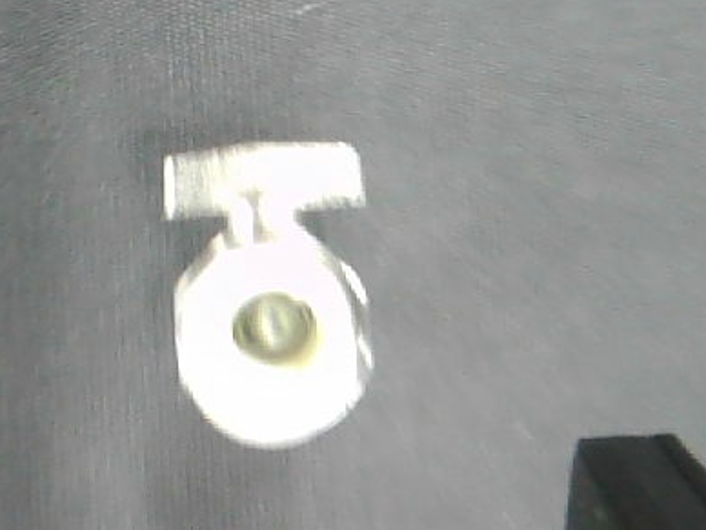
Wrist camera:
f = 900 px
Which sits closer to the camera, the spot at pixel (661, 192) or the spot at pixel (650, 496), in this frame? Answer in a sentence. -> I'd say the spot at pixel (650, 496).
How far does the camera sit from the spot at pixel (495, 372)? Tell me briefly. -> Maybe 25.1 cm.
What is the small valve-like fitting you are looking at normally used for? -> Turning fluid flow on or off.
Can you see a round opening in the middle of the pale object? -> Yes, there is one.
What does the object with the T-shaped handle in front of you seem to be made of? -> It seems to be made of metal.
